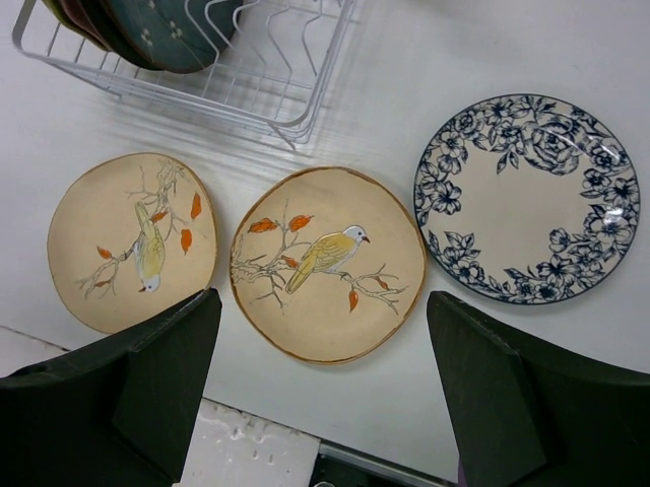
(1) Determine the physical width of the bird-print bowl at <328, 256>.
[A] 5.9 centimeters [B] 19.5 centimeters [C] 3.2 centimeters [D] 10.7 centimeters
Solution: [B]
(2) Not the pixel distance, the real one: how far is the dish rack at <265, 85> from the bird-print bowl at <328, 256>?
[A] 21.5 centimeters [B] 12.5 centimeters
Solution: [A]
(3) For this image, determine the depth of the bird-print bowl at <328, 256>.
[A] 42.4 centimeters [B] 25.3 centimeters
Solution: [A]
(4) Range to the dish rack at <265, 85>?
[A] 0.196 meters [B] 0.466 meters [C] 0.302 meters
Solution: [B]
